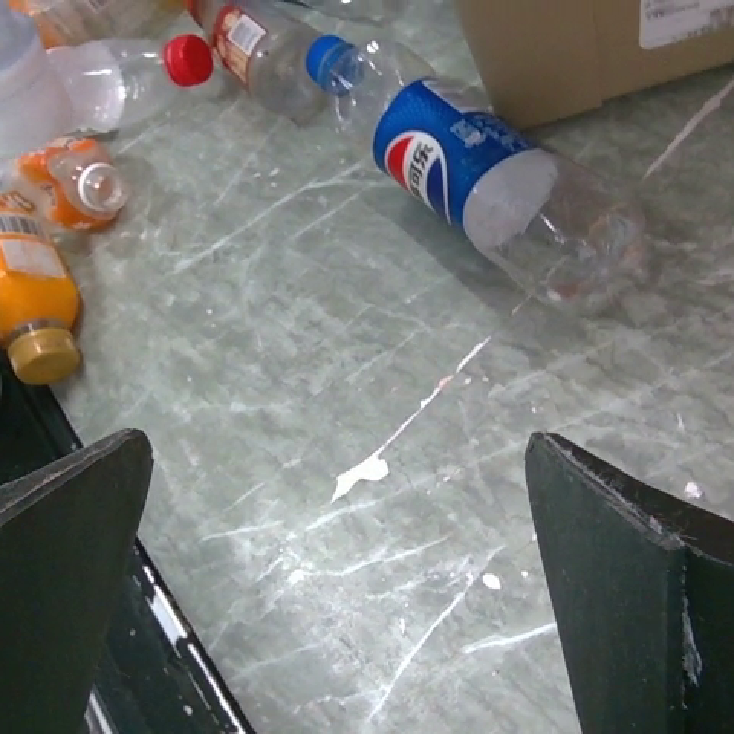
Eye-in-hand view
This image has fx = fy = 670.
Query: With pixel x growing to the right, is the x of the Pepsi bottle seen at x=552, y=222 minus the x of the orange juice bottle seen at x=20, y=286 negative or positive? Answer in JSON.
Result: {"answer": "positive"}
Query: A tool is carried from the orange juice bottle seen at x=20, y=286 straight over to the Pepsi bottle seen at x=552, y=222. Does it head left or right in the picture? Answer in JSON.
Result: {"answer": "right"}
